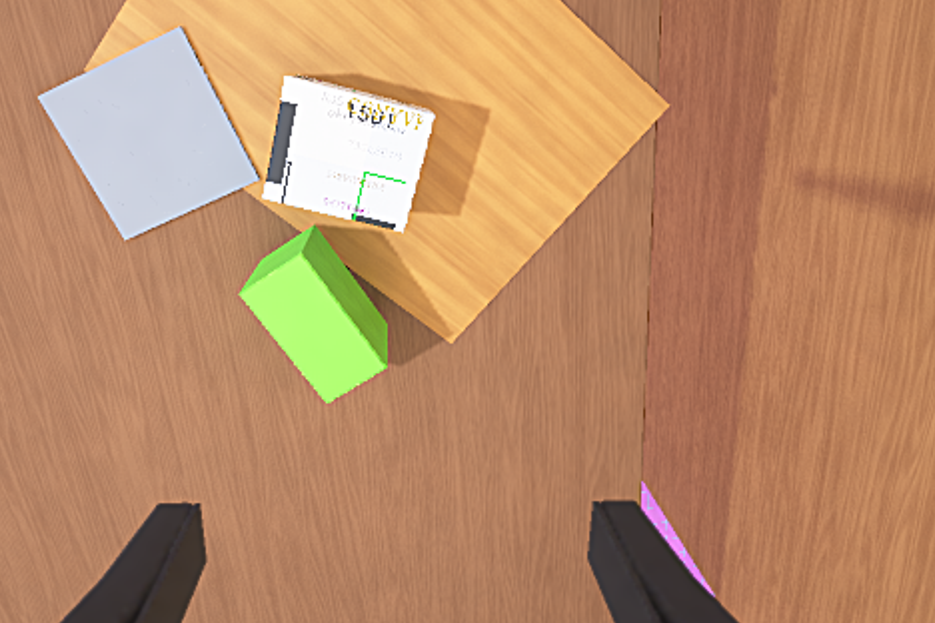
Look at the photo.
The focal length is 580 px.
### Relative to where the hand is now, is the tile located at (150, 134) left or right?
left

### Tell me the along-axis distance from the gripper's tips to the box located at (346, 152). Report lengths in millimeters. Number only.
240

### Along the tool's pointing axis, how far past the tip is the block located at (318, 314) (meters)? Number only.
0.232

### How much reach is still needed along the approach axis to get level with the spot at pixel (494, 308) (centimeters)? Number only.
30.5

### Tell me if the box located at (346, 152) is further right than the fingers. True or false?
False

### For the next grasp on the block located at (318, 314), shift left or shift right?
left

